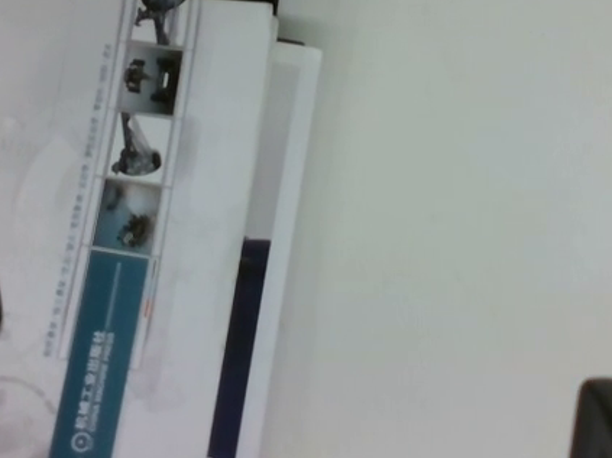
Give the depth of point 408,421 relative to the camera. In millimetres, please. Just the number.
356
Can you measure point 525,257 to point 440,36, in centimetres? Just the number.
10.3
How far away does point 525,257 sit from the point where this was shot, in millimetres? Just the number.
372
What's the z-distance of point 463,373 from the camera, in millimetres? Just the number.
361
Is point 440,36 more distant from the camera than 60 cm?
no
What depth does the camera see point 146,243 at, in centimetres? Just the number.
31.8
